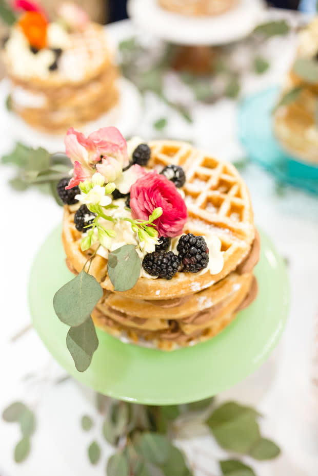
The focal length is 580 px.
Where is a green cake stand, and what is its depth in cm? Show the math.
Position in the image: (154, 363)
Endpoints: (39, 334), (275, 343)
Size in pixels = √((275 - 39)² + (343 - 334)²) = 236 px
Actual size ≈ 21.6 cm
Depth = focal length × actual size / size in pixels = 580 × 21.6 / 236 = 53.1 cm
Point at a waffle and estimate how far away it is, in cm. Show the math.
Position in the image: (205, 217)
Endpoints: (97, 279), (245, 185)
Size in pixels = √((245 - 97)² + (279 - 185)²) = 175 px
Actual size ≈ 15.6 cm
Depth = focal length × actual size / size in pixels = 580 × 15.6 / 175 = 51.7 cm
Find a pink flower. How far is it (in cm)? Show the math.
Position in the image: (159, 197)
Endpoints: (138, 179), (181, 232)
Size in pixels = √((181 - 138)² + (232 - 179)²) = 68 px
Actual size ≈ 5.3 cm
Depth = focal length × actual size / size in pixels = 580 × 5.3 / 68 = 45.2 cm
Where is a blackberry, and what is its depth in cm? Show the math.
Position in the image: (193, 253)
Endpoints: (188, 234), (198, 272)
Size in pixels = √((198 - 188)² + (272 - 234)²) = 39 px
Actual size ≈ 3.1 cm
Depth = focal length × actual size / size in pixels = 580 × 3.1 / 39 = 46.1 cm
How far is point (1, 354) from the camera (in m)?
0.600
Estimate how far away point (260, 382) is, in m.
0.579
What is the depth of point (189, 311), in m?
0.489
